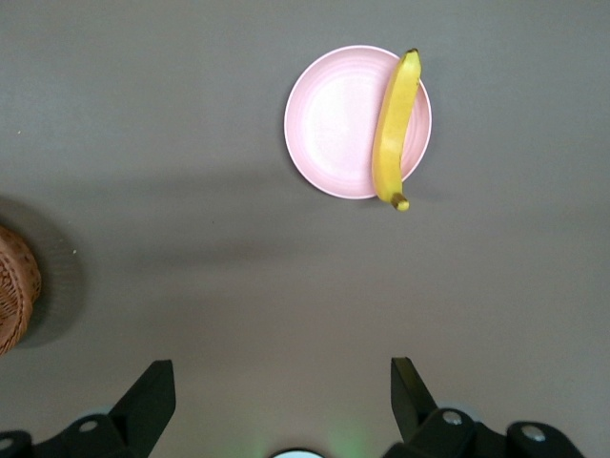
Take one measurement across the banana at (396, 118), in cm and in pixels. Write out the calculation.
Physical size ≈ 17.6 cm
Endpoints: (388, 202), (402, 57)
Size in pixels = √((402 - 388)² + (202 - 57)²) = 146 px
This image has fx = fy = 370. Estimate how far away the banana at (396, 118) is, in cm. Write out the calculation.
Distance = focal length × physical size / size in pixels = 370 × 17.6 / 146 = 44.6 cm
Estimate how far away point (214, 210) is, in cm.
53.7
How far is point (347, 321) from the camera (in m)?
0.591
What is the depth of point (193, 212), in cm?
53.8
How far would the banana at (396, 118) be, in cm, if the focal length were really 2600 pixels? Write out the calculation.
Distance = focal length × physical size / size in pixels = 2600 × 17.6 / 146 = 313.4 cm
